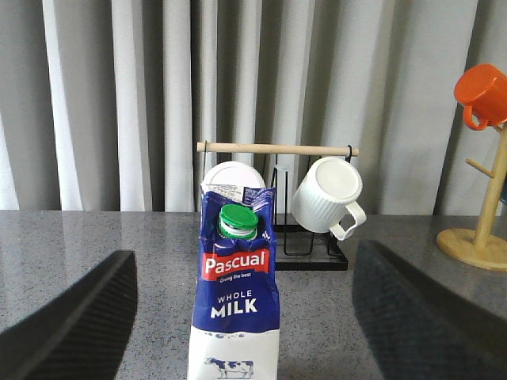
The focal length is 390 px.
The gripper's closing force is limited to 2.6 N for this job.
> Along the line the hand is pointing, how far ahead of the fingertips does the milk at (235, 297) lie?
146 mm.
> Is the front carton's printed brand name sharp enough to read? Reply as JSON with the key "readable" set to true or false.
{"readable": true}
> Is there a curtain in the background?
Yes, there is.
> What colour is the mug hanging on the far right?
The mug on the far right is orange.
> Is the milk at (235, 297) left or right of the gripper, and by how much?
Left by 11 mm.
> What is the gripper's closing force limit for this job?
The closing force limit is 2.6 N.
